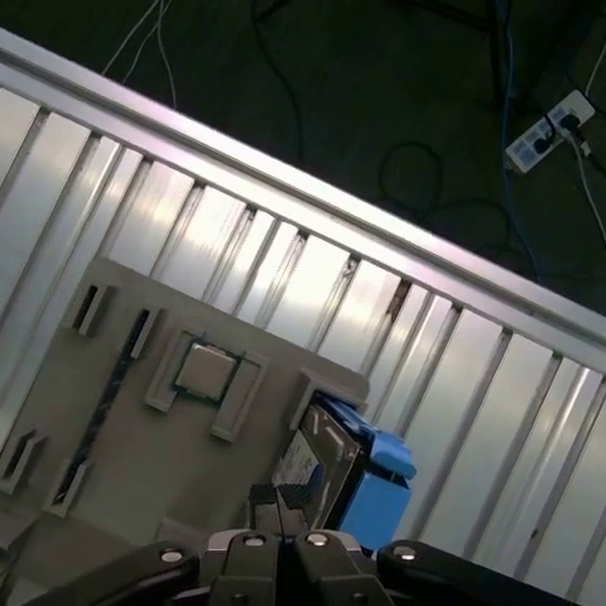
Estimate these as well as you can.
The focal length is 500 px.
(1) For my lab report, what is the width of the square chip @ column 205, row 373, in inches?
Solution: 1.3 inches
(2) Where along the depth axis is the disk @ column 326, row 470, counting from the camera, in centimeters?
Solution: Somewhere near 21.5 centimeters.
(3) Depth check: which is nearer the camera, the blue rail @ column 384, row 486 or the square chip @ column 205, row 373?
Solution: The blue rail is in front.
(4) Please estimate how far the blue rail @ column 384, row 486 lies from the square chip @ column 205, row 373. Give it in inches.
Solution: Somewhere around 6.4 inches.
